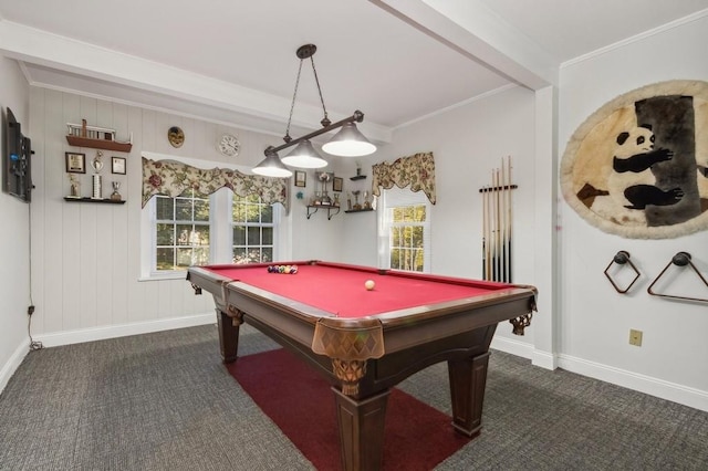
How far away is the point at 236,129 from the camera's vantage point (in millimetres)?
4422

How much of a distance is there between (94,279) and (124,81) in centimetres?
205

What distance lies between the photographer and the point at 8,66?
2.62 m

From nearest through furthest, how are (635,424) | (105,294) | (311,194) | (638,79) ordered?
1. (635,424)
2. (638,79)
3. (105,294)
4. (311,194)

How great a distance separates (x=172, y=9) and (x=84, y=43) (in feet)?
3.06

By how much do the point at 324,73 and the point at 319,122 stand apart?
86cm

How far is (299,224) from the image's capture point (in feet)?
16.3

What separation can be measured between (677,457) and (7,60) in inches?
197

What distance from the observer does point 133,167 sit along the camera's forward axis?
3.76 meters

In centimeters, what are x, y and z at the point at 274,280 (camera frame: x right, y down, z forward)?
(-57, 32, 245)

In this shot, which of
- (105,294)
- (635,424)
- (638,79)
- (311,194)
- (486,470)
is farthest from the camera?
(311,194)

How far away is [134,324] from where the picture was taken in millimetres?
3750

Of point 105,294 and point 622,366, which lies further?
point 105,294

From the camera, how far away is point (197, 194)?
4117mm

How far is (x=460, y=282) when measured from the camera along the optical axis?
81.8 inches

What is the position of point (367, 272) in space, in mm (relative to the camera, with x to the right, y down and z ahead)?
(114, 305, 2805)

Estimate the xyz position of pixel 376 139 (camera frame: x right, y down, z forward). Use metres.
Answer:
(0.30, -1.27, 4.54)

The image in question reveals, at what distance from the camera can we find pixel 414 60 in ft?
9.52

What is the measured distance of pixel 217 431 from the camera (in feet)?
6.32

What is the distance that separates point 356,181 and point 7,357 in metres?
4.11

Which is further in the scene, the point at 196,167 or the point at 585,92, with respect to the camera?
the point at 196,167

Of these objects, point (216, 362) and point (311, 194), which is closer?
point (216, 362)

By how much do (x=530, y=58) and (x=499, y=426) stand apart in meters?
2.60
